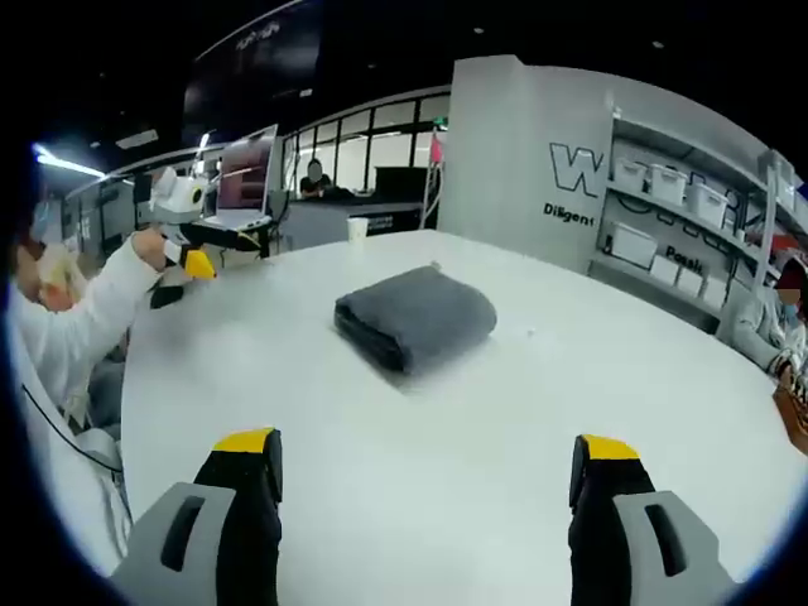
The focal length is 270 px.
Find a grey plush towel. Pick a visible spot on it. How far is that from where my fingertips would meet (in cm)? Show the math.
Where the fingertips would meet: pixel (441, 424), depth ≈ 12.8 cm
Grey plush towel: pixel (419, 316), depth ≈ 32.1 cm
Ahead = object depth − fingertip depth = 32.1 − 12.8 = 19.3 cm
Right of the fingertips ≈ -1.1 cm
Down from the fingertips ≈ -5.5 cm
Distance = √(ahead² + right² + down²) = √(19.3² + (-1.1)² + (-5.5)²) = 20.1 cm
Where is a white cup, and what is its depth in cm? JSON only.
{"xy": [357, 224], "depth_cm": 82.3}
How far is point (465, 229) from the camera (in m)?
2.792
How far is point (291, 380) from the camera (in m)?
0.285
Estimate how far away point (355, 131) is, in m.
3.980
